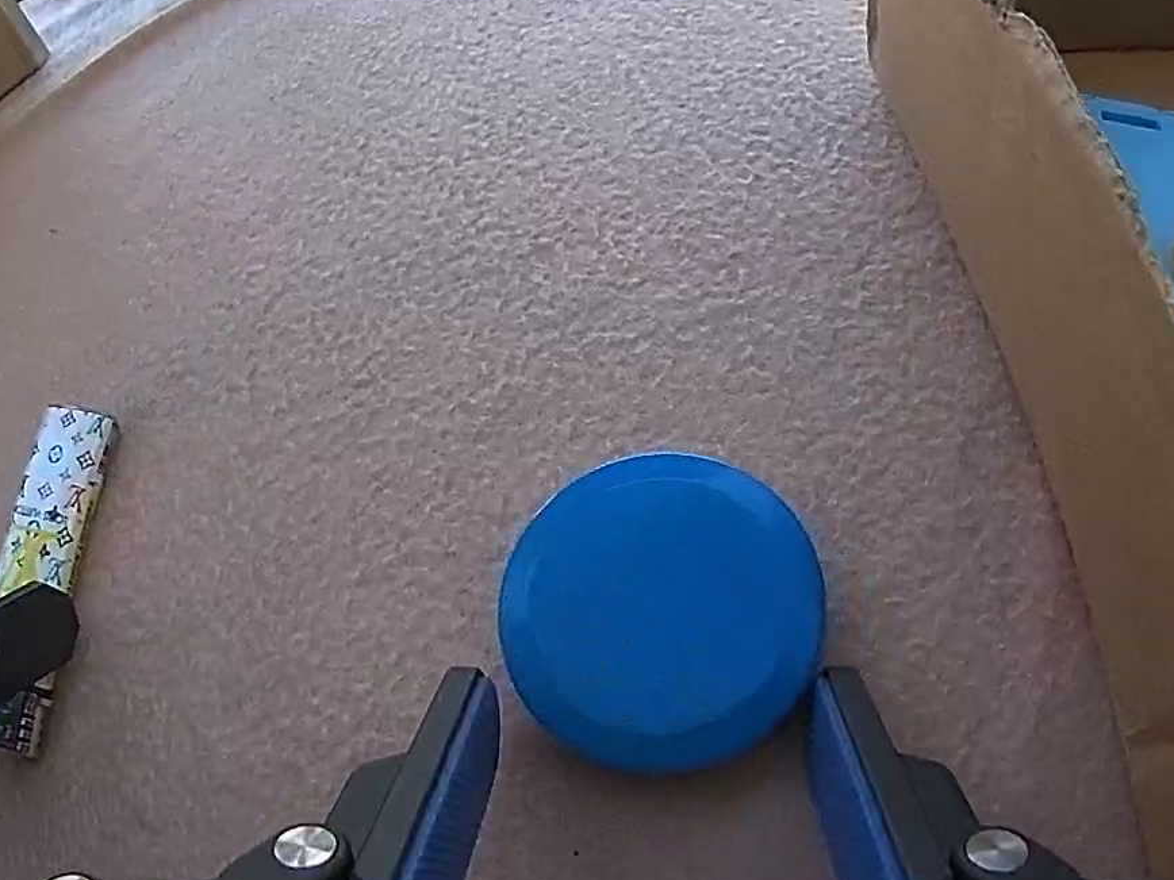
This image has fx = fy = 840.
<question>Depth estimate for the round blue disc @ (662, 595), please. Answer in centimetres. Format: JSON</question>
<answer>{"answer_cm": 11.7}</answer>
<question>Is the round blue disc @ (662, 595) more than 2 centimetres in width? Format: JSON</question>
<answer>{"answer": true}</answer>
